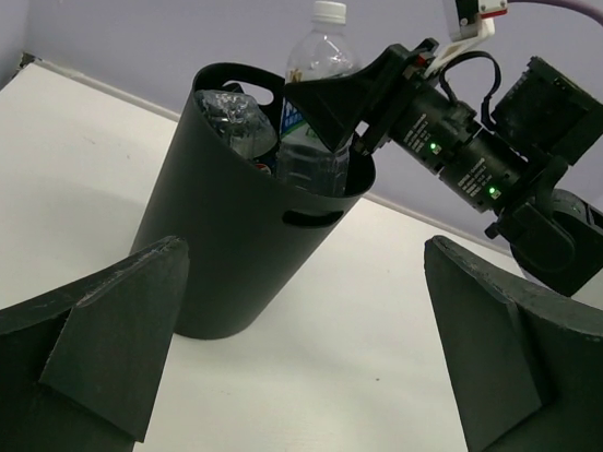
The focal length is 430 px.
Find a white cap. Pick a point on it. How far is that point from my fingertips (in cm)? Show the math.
Where the fingertips would meet: pixel (306, 242), depth ≈ 14.9 cm
White cap: pixel (326, 10), depth ≈ 36.2 cm
Forward = object depth - fingertip depth = 36.2 - 14.9 = 21.3 cm
Right of the fingertips ≈ 0.8 cm
Down from the fingertips ≈ -17.4 cm
Distance = √(forward² + right² + down²) = √(21.3² + 0.8² + (-17.4)²) = 27.5 cm
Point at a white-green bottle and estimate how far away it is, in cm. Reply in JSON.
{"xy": [323, 54], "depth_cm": 36.4}
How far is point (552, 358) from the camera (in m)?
0.070
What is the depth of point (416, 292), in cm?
75.6
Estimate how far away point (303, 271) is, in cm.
64.4
